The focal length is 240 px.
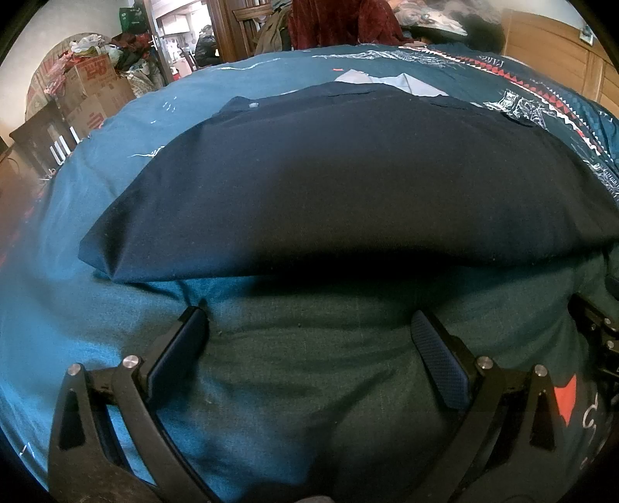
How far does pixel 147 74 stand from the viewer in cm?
108.6

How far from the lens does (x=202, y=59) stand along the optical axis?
84.41 inches

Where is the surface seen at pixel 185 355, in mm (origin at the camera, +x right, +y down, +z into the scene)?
(-47, 42, 79)

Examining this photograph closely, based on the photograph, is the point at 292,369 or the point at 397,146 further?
the point at 397,146

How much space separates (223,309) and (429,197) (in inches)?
3.94

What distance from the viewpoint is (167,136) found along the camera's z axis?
0.236m

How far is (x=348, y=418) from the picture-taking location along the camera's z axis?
7.0 centimetres

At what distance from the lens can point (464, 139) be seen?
0.106 meters

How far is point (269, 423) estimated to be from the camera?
7.0cm

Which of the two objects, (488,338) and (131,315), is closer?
(488,338)

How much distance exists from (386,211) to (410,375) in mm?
65

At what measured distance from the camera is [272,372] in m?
0.083

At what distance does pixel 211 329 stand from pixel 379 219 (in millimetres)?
84

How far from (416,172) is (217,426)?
0.441ft

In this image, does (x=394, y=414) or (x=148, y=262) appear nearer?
(x=394, y=414)

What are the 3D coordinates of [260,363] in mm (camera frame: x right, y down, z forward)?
(-18, 45, 85)

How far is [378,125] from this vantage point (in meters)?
0.124

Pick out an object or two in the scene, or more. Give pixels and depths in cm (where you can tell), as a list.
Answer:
- pale blue garment (391,83)
- dark navy garment (348,185): 9.8 cm
- dark red cloth (341,23)
- teal bedspread (58,309)
